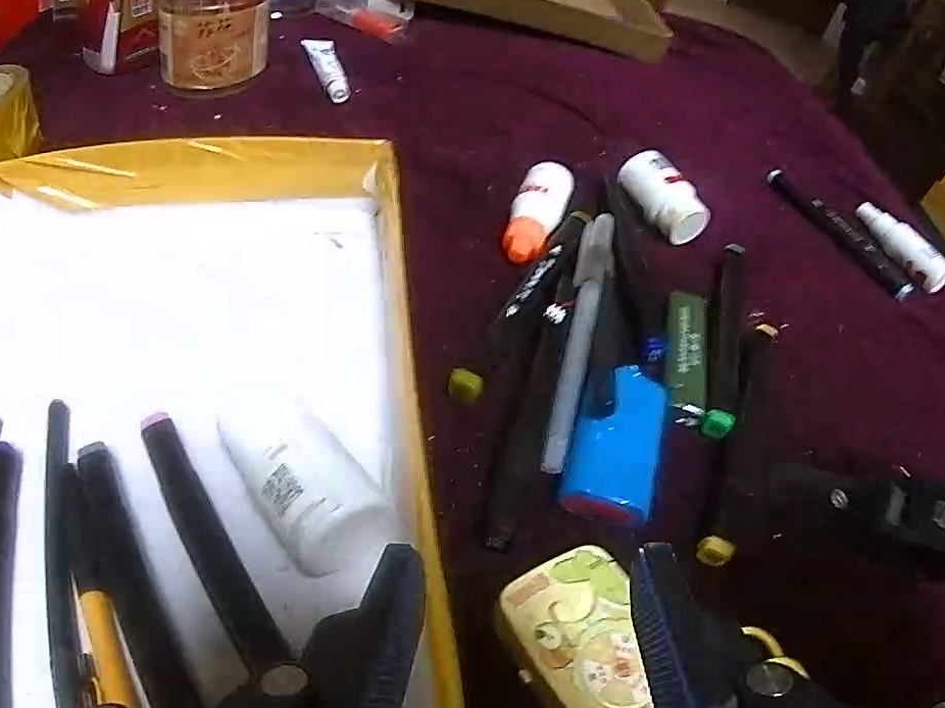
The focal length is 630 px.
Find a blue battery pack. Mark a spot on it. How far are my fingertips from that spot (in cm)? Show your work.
Where the fingertips would meet: at (524, 564), depth ≈ 13.1 cm
Blue battery pack: at (610, 471), depth ≈ 23.4 cm
Ahead = object depth - fingertip depth = 23.4 - 13.1 = 10.3 cm
Right of the fingertips ≈ 3.2 cm
Down from the fingertips ≈ -0.8 cm
Distance = √(ahead² + right² + down²) = √(10.3² + 3.2² + (-0.8)²) = 10.8 cm
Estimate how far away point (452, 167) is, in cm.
36.3
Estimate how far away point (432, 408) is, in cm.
25.2
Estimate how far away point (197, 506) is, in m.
0.178
